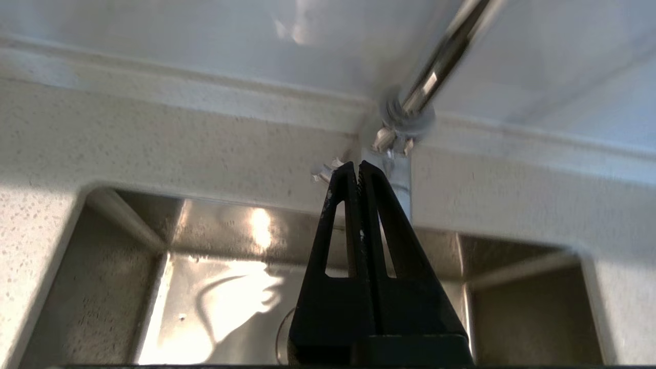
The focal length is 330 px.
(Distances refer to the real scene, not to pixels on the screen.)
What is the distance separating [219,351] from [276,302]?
0.332 feet

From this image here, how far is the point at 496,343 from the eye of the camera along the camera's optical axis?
1.539ft

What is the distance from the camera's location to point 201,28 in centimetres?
27.3

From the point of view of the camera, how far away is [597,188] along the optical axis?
432 millimetres

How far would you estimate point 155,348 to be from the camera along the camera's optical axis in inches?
17.59

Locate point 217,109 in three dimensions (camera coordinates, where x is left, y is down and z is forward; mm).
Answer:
(119, -84, 359)

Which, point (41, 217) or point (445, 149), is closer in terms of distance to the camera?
point (41, 217)

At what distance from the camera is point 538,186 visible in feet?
1.36

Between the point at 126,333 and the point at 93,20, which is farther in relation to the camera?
the point at 126,333

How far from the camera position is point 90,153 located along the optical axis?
322 mm

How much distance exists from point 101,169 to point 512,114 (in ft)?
1.35

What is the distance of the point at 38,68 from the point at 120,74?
0.08m

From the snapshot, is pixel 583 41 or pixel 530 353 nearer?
pixel 583 41

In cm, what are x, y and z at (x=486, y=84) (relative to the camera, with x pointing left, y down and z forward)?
(-14.6, -9.5, 30.6)

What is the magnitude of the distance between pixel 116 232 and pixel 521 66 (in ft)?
1.42

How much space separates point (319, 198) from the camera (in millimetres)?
351

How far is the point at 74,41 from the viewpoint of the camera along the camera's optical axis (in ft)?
0.97
